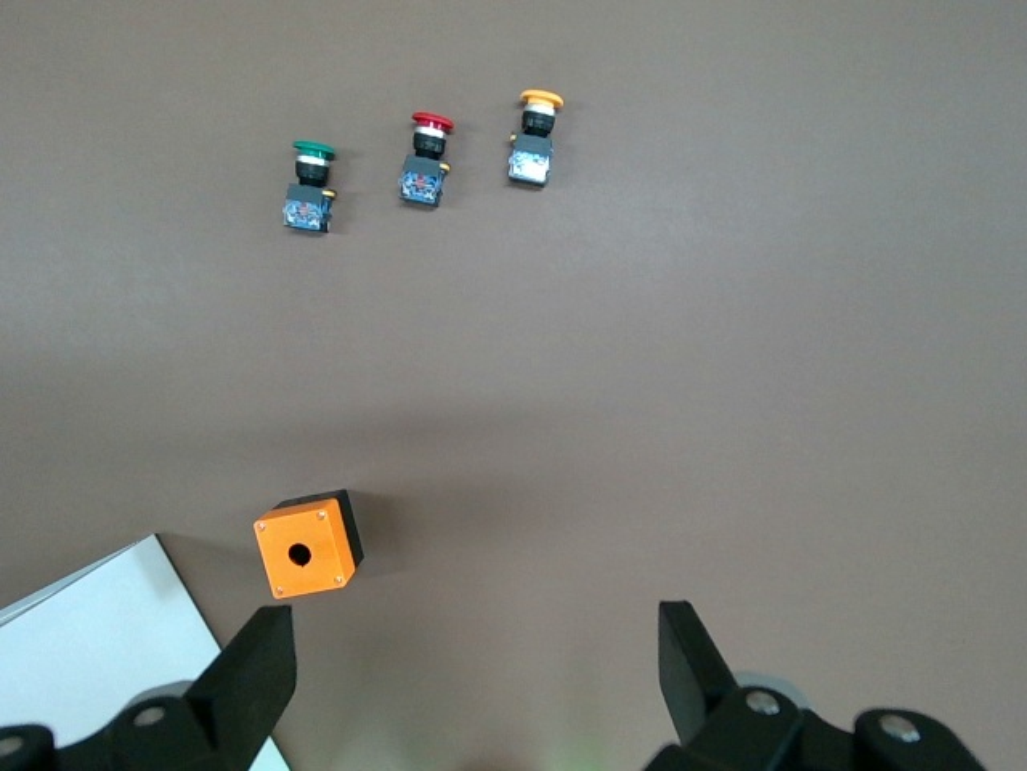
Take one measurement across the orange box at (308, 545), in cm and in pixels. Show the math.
Physical size ≈ 8.8 cm
Opposite edges: (262, 557), (356, 533)
Apparent size = sqrt((356 - 262)^2 + (557 - 533)^2) = 97 px
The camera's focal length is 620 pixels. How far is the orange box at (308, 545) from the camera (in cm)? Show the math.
Distance = focal length * physical size / apparent size = 620 * 8.8 / 97 = 56.2 cm
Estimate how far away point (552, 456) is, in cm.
62.1
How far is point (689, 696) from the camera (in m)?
0.123
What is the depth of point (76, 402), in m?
0.629
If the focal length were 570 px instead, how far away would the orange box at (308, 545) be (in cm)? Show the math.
Distance = focal length * physical size / apparent size = 570 * 8.8 / 97 = 51.7 cm
